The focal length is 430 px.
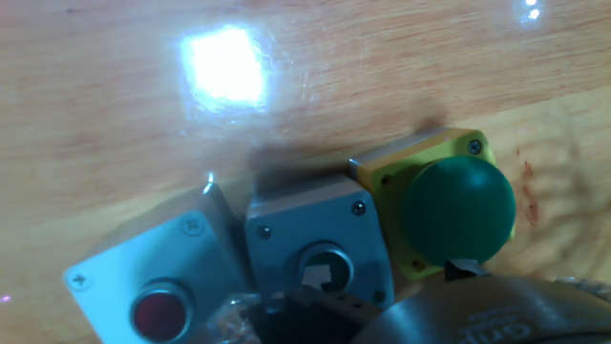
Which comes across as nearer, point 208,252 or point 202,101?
point 208,252

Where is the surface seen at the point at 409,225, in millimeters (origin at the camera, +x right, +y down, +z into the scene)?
(50, 26, 224)

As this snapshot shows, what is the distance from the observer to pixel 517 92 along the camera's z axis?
0.31 meters

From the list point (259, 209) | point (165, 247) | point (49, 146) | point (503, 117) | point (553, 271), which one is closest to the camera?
point (165, 247)

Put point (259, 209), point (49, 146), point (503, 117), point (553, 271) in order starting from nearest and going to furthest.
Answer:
point (259, 209)
point (49, 146)
point (503, 117)
point (553, 271)

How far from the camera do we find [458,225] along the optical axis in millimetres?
224

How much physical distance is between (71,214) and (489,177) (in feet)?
0.84

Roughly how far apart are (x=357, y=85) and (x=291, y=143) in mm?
60

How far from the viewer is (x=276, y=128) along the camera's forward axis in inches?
11.48

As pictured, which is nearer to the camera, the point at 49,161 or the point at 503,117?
the point at 49,161

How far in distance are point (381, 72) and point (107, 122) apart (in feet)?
0.60

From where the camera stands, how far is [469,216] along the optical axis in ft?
0.73

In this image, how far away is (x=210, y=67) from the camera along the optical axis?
280 mm

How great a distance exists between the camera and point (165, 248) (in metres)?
0.21

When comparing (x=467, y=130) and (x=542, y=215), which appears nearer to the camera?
(x=467, y=130)

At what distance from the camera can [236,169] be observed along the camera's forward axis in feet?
0.96

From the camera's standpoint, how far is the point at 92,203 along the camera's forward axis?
0.28 meters

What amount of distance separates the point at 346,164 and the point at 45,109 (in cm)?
19.6

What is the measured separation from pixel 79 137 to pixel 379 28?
20.7 cm

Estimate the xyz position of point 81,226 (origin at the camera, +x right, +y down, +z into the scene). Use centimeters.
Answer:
(-15.1, 3.4, 28.5)

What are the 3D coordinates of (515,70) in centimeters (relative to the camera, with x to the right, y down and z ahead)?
(14.4, -7.4, 30.7)

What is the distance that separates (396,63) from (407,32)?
0.86 inches

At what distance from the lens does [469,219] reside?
0.22 metres
